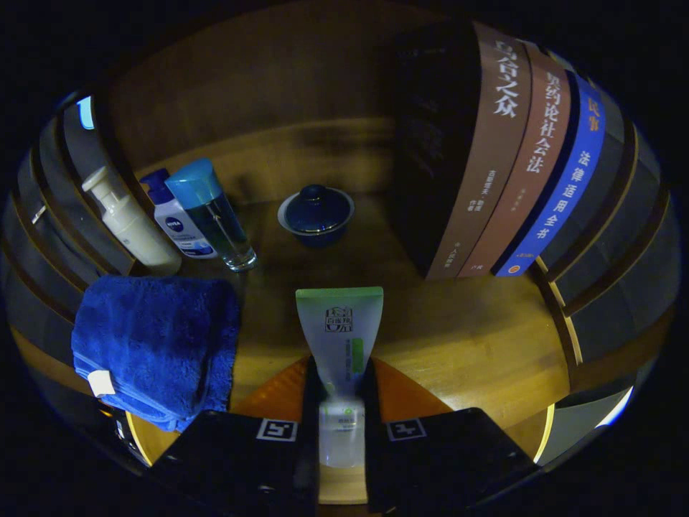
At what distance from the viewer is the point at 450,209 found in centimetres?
14.6

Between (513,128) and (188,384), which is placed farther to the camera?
(188,384)

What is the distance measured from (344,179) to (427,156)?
14.5 centimetres

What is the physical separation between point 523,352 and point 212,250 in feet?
1.152

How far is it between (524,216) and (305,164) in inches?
9.66

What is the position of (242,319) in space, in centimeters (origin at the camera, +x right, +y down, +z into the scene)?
(-9.7, 6.6, 20.2)

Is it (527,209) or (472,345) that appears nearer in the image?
(527,209)

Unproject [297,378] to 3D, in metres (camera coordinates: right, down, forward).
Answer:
(-0.024, 0.068, 0.102)

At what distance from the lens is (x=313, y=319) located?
11.0 cm

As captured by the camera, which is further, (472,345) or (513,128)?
(472,345)

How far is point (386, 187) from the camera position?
12.06 inches

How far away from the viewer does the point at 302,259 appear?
24.5 cm

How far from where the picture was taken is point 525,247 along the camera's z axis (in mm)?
169

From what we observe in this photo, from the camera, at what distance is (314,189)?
21.6cm

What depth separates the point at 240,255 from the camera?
0.729ft

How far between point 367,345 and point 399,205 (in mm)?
215

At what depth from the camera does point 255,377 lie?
16.5 cm

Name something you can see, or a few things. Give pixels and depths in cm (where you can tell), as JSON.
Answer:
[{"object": "teal cap", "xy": [194, 182], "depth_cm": 13.6}, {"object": "wooden countertop", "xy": [467, 345], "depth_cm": 17.2}, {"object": "tube", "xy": [339, 337], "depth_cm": 10.7}, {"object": "cream pump bottle", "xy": [130, 222]}, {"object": "dark blue lidded bowl", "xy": [316, 212], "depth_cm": 21.4}, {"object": "folded blue towel", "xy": [158, 345], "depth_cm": 12.0}]
